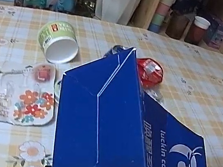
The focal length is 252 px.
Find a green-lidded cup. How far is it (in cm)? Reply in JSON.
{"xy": [57, 40], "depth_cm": 48.3}
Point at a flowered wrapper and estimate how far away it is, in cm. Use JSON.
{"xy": [25, 101], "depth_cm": 42.2}
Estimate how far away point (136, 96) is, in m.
0.114
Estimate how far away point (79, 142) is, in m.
0.115
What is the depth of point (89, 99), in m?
0.125
